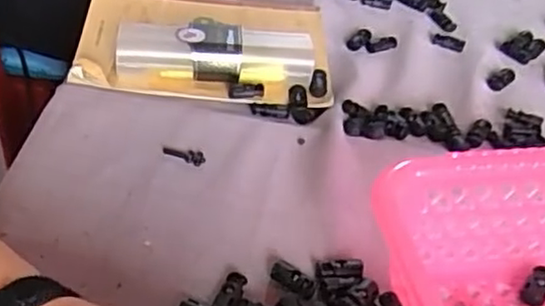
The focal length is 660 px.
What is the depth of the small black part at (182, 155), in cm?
45.8
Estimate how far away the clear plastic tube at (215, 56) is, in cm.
52.0
